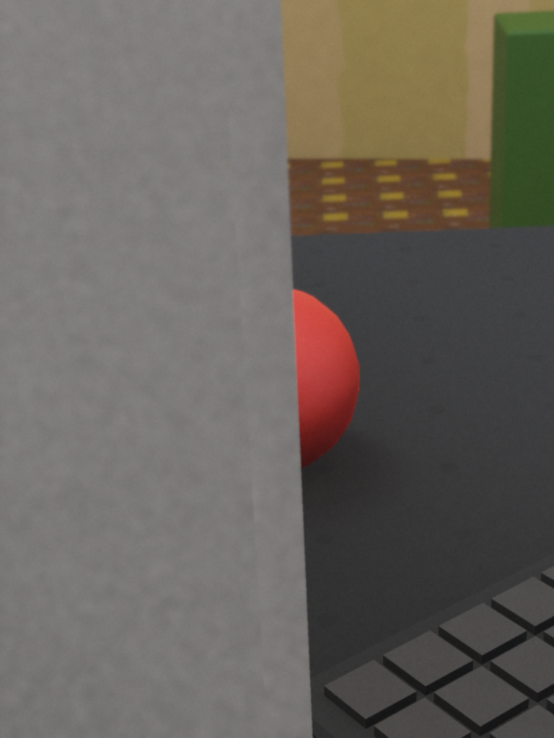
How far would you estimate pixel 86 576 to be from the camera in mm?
210

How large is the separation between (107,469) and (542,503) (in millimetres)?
259

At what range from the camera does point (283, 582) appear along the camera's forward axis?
0.224 m

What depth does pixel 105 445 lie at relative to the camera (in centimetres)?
20.1

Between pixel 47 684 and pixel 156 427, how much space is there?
4.8cm

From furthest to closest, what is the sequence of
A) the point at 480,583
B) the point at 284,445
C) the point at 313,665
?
the point at 480,583
the point at 313,665
the point at 284,445

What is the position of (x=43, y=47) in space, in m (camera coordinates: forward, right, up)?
(0.175, -0.030, 0.042)

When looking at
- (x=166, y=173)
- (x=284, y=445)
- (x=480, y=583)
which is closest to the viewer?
(x=166, y=173)

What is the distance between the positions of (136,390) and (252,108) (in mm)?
45

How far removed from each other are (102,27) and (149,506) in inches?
2.88

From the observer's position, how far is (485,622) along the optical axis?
1.150 feet

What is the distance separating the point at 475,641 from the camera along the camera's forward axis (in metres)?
0.343

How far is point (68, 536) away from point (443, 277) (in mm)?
430

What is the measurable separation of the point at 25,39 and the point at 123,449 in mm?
62

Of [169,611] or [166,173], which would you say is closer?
[166,173]

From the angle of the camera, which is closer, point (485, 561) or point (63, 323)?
point (63, 323)

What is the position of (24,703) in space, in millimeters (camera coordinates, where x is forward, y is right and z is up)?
(217, -41, -54)

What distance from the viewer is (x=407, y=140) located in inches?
148.72

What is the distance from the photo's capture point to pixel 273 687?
232mm

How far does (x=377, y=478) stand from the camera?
454 millimetres

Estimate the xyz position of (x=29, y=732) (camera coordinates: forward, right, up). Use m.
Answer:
(0.219, -0.040, -0.059)

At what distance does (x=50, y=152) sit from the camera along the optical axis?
0.595ft

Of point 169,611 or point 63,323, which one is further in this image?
point 169,611
